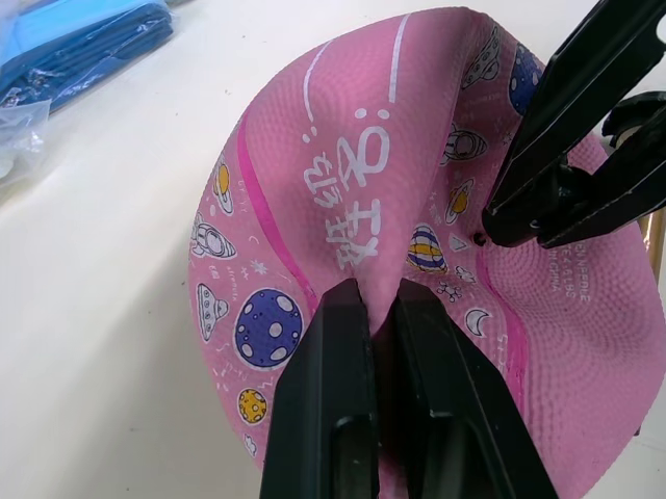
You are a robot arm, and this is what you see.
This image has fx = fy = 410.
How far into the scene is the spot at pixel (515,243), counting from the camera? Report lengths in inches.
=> 5.1 in
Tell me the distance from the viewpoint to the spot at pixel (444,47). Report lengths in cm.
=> 9.7 cm
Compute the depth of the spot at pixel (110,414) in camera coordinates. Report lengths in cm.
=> 23.1 cm
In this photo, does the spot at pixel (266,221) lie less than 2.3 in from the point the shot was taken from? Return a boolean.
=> false
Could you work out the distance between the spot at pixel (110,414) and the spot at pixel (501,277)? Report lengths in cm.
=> 22.2 cm
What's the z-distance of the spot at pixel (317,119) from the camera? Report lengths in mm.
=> 95 mm
